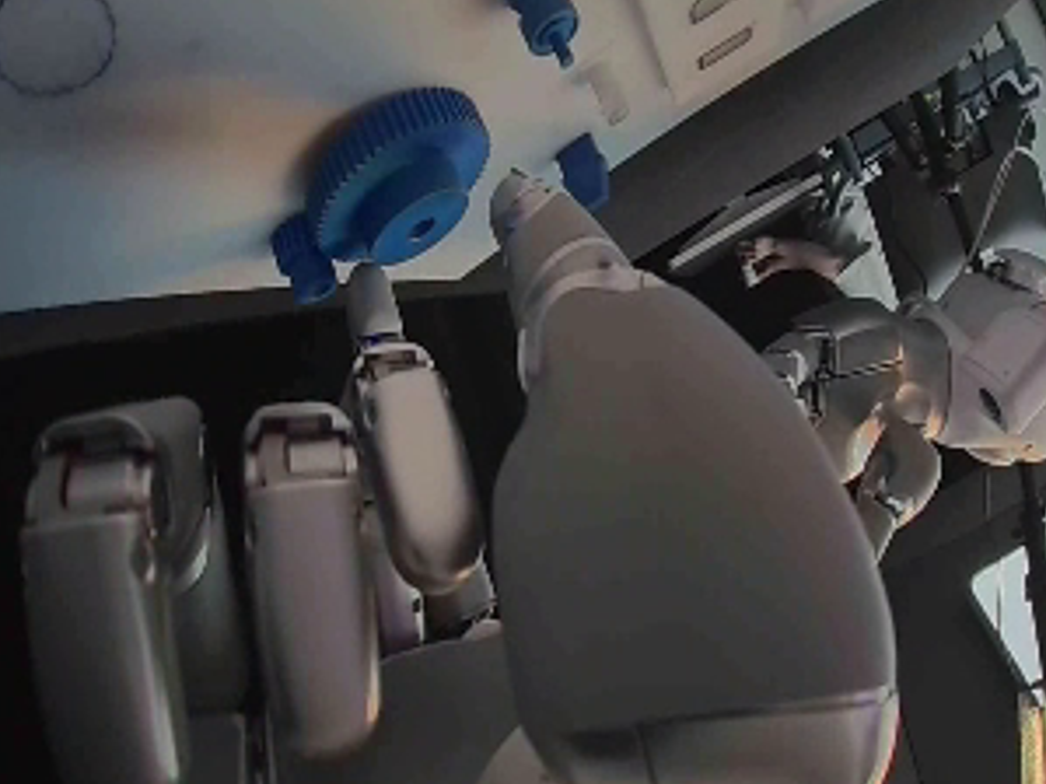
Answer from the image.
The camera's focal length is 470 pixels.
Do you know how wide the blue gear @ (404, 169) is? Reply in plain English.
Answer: In reality, the blue gear @ (404, 169) is 5.9 centimetres wide.
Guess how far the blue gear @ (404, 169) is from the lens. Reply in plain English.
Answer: The photo places the blue gear @ (404, 169) at a depth of 13.3 centimetres.
